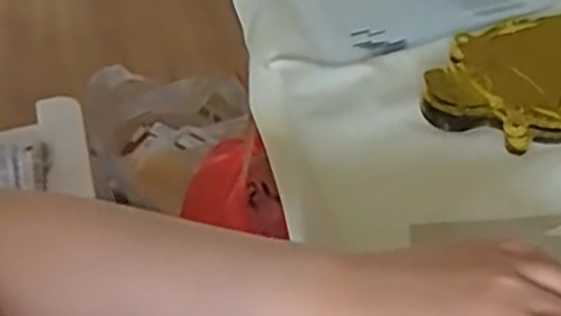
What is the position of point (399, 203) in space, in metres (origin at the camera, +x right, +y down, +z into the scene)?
(0.075, 0.029, 0.467)

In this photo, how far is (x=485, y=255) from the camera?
359 millimetres

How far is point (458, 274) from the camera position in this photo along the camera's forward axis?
0.351 metres

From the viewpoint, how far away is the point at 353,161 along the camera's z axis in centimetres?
49.3

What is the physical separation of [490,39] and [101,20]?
1.599 m

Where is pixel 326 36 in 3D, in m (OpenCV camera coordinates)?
(0.035, -0.090, 0.558)

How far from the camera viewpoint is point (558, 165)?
47.3 centimetres

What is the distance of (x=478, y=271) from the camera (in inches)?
13.73

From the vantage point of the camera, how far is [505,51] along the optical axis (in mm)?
537

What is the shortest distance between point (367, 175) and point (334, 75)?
3.55 inches

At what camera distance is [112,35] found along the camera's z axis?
6.644 ft

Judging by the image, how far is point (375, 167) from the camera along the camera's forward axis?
1.597ft

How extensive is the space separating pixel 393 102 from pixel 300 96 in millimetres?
65

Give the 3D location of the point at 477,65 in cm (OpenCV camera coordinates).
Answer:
(14.2, -6.7, 52.6)

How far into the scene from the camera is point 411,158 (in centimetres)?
48.8

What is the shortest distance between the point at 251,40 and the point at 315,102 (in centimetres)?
7.7

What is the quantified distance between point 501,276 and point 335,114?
208 mm

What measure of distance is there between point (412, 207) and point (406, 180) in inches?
0.86
